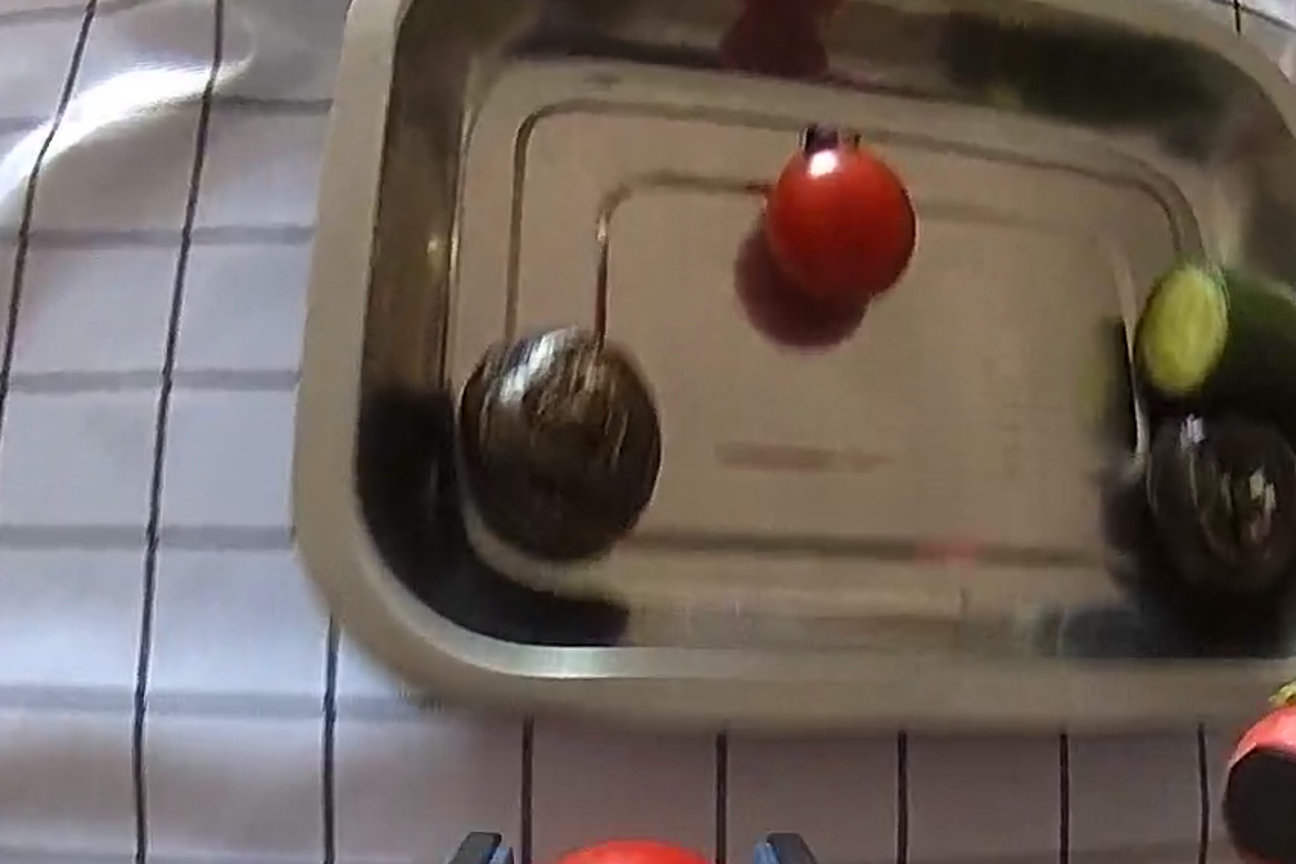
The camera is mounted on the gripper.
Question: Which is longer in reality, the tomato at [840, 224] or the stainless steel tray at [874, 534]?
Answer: stainless steel tray

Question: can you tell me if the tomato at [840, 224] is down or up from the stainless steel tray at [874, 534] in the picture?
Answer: up

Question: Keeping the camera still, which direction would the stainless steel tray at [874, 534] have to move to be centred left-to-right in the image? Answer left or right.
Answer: left

